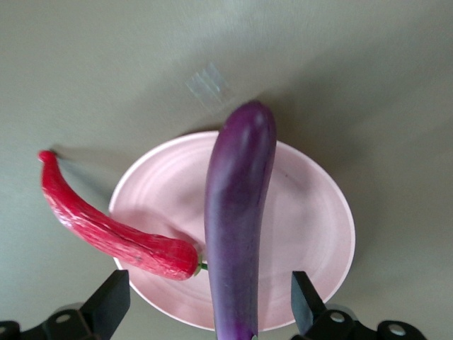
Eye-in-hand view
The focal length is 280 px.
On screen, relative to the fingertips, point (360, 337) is lower.
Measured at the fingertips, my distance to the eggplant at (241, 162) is 71 millimetres.
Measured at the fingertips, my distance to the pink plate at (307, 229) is 108 millimetres.
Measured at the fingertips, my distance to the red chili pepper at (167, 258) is 71 millimetres.
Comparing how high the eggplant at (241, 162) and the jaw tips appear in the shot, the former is higher.
